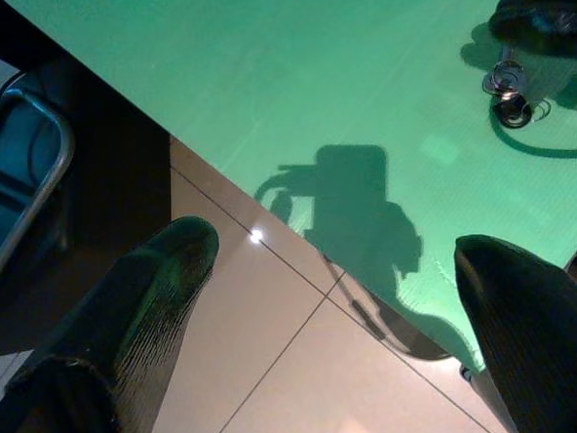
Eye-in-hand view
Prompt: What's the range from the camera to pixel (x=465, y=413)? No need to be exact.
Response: I'd say 27 inches.

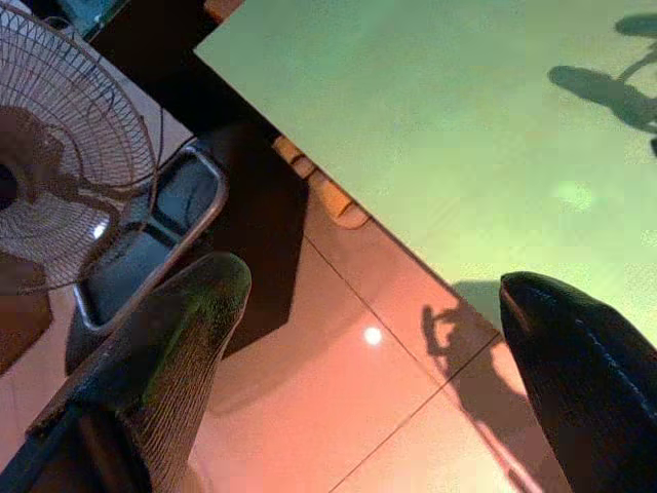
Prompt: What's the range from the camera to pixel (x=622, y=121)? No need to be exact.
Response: I'd say 11 inches.

